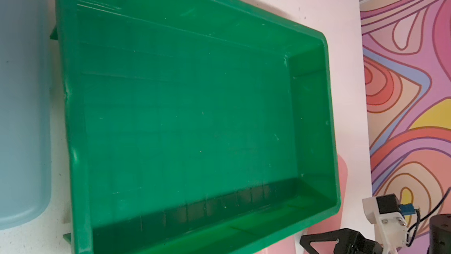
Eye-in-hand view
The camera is 0.243 metres above the tabletop.
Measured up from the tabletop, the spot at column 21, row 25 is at 0.018 metres.
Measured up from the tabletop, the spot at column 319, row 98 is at 0.049 metres.
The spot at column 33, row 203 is 0.018 metres above the tabletop.
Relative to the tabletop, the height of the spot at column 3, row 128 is 0.017 metres.
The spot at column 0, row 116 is 0.017 metres above the tabletop.
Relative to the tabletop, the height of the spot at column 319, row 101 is 0.048 metres.
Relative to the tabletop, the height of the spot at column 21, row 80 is 0.018 metres.
